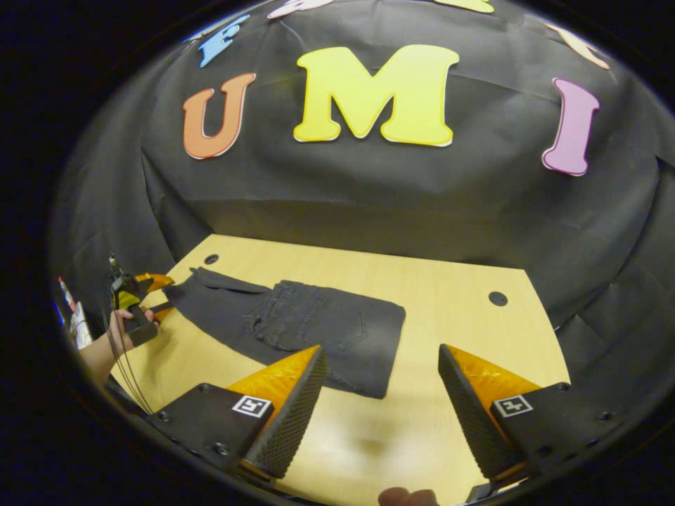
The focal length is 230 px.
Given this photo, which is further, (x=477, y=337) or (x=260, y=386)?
(x=477, y=337)

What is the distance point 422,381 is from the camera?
345 mm

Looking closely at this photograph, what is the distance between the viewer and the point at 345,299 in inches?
21.12

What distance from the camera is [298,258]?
2.374ft

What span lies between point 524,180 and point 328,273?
1.979 feet

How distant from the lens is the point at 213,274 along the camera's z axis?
65.9 cm

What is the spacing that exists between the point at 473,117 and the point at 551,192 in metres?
0.30

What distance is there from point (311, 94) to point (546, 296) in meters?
1.01

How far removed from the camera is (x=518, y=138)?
0.33 metres

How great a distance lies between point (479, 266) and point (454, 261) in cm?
9.0

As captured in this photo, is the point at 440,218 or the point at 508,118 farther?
the point at 440,218

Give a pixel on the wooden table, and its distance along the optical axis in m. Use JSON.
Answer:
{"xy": [452, 309], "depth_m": 0.491}

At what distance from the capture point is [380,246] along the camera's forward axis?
0.65 meters

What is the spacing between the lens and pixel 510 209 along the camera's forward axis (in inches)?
17.23

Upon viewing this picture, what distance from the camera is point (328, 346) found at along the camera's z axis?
0.43 meters

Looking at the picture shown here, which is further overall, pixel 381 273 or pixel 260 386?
pixel 381 273

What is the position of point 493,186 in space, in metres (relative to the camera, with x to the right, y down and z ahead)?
(0.360, -0.186, 0.420)

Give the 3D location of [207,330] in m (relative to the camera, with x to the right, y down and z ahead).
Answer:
(-0.337, 0.209, 0.467)
